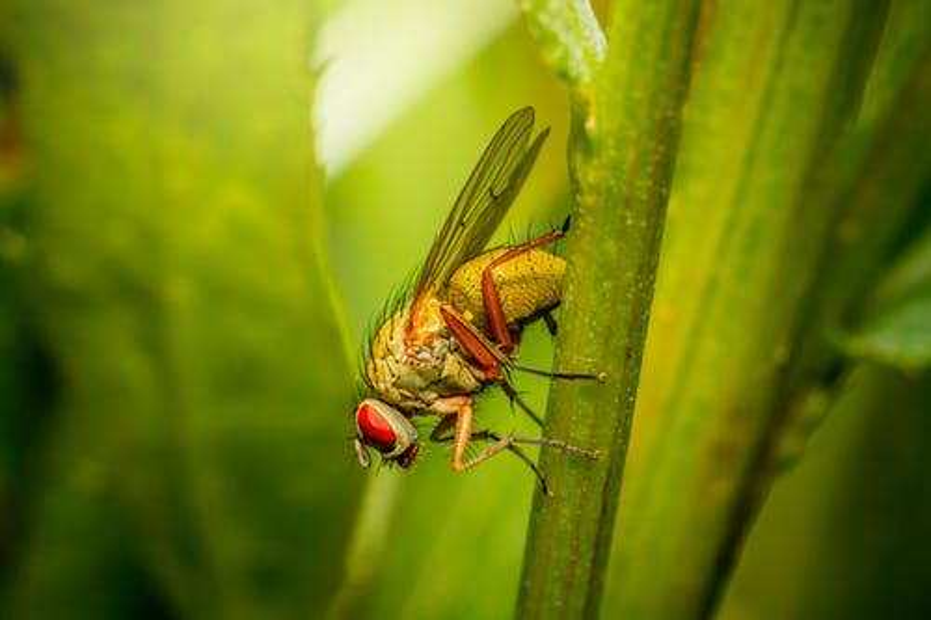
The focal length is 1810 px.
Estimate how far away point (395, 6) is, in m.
0.06
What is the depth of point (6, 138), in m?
0.06
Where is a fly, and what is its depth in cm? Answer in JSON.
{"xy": [464, 321], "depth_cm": 5.3}
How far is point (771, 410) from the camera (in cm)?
4.4
